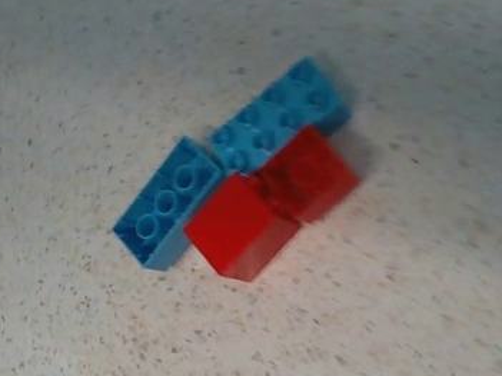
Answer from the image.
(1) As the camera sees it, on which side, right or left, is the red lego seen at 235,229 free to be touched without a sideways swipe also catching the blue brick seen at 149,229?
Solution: right
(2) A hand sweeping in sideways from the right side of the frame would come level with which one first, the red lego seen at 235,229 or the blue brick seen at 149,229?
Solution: the red lego
